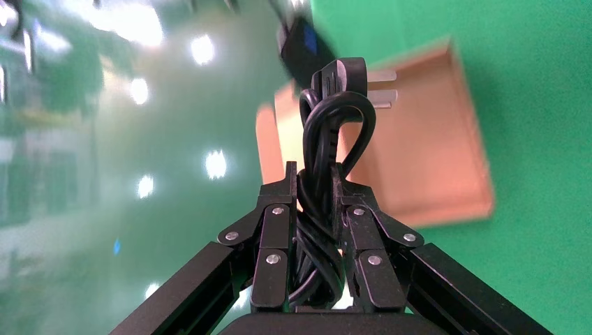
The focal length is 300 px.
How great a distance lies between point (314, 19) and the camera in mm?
570

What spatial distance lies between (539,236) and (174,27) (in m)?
0.877

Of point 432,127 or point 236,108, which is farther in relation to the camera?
point 236,108

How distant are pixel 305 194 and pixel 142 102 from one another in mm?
847

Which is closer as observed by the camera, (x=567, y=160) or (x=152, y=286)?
(x=567, y=160)

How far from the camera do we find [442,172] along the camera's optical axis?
0.454 metres

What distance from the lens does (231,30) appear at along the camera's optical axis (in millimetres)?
685

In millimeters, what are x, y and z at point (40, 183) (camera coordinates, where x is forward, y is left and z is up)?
(1200, 1024, -51)

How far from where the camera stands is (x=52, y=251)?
1.140 meters

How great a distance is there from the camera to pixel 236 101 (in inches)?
26.46

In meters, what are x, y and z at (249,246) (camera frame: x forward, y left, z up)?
(0.111, 0.017, -0.028)

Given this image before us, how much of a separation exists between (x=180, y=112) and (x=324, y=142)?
0.701 m

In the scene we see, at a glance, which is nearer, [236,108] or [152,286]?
[236,108]

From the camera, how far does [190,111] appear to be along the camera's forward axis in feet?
2.458

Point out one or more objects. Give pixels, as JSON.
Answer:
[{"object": "coiled black power cord", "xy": [328, 175]}]

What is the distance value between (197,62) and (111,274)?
701 mm

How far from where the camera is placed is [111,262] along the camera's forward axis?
93.2 cm

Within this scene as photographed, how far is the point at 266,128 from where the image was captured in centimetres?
61.6
